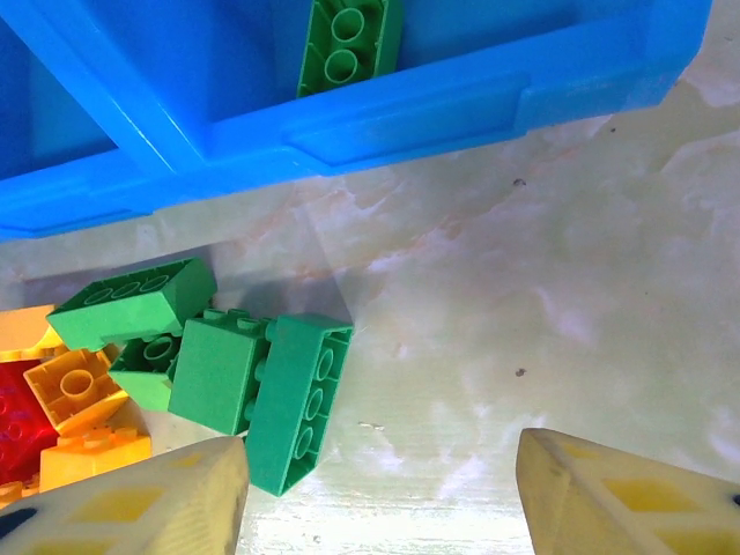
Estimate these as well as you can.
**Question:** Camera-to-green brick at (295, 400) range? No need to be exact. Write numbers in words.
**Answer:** Sixteen centimetres

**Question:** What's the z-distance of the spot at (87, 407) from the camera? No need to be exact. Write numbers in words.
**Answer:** Twenty centimetres

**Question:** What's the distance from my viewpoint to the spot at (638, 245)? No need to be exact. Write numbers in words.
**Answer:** Sixteen centimetres

